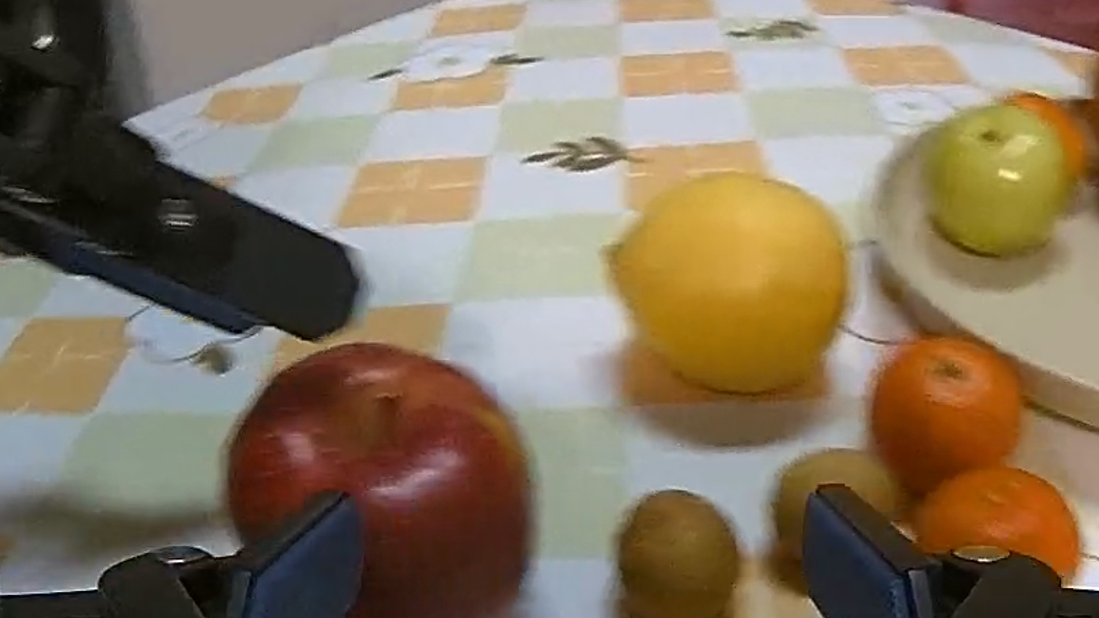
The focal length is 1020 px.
Input: If a visual-servo error is the yellow fruit @ (730, 276)'s pixel position minus the apple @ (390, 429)'s, does the x part of that error point left or right?
Output: right
Input: After the yellow fruit @ (730, 276) and the apple trade places, the yellow fruit @ (730, 276) ends up on which side of where it started in the image, left or right?
Output: left
Input: Ranking the objects by how close they appear to the image's bottom edge, closest first, does the yellow fruit @ (730, 276) rank above the apple?
Output: no
